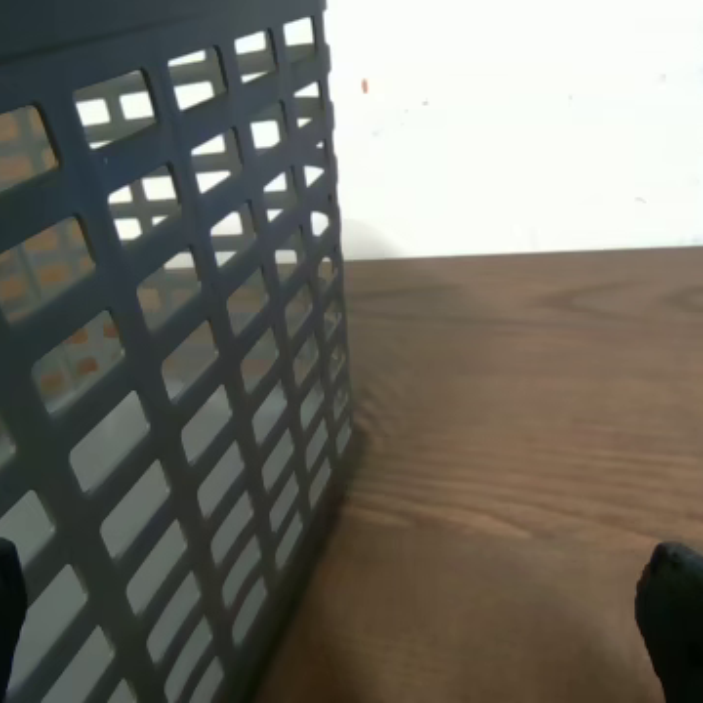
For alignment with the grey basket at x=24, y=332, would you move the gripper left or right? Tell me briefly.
Left, judging by the image.
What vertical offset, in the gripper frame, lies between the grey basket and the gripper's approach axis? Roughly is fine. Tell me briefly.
It's 22 millimeters up.
